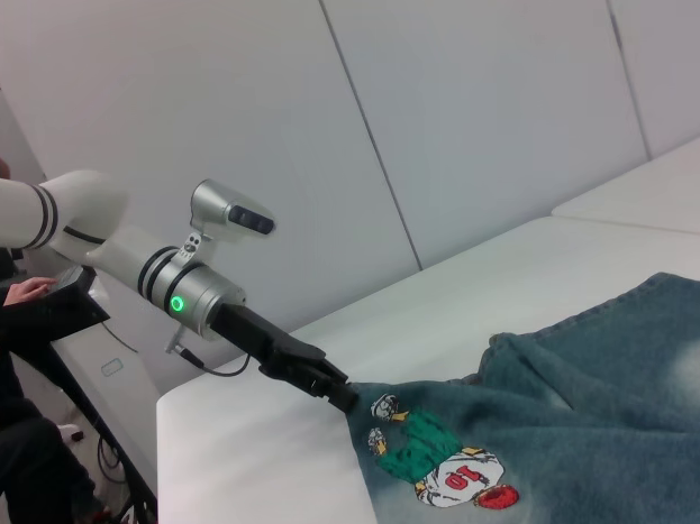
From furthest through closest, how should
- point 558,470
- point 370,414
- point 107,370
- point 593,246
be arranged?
point 107,370 → point 593,246 → point 370,414 → point 558,470

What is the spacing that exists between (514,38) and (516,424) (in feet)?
2.007

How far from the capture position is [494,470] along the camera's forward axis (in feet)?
1.501

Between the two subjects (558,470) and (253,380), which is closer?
(558,470)

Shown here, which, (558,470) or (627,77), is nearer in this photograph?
(558,470)

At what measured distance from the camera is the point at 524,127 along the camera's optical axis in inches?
37.51

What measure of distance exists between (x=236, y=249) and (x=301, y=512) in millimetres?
448

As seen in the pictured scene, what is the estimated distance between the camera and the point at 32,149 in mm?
812

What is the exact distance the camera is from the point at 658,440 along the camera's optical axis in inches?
15.69

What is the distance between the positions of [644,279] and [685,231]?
0.384ft

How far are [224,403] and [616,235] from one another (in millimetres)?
494

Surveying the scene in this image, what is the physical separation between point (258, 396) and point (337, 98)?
0.394 meters

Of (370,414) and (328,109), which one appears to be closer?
(370,414)

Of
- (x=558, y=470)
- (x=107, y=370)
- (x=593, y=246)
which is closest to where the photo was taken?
(x=558, y=470)

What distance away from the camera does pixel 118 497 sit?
1925 mm

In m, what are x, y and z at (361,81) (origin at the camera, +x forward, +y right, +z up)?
(0.888, 0.015, 0.236)

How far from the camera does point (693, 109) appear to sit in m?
1.005

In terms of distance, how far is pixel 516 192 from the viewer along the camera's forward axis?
97.1 centimetres

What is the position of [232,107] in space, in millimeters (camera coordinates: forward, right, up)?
(854, -147, 194)

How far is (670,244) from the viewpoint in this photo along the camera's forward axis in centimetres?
70.7

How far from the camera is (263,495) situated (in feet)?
1.814

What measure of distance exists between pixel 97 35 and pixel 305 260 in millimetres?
369

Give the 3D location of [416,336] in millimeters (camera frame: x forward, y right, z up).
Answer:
(742, 73, -81)
